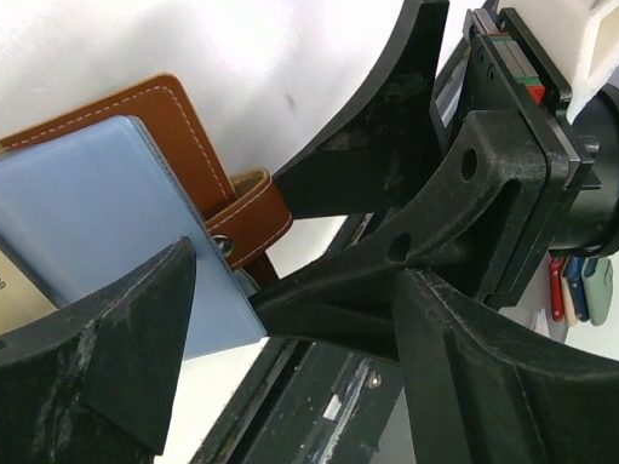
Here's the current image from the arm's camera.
Question: What is the separation between the fingertips and the wallet seen at (244, 208)? Measure in inches. Leave out the unit.
Answer: 1.1

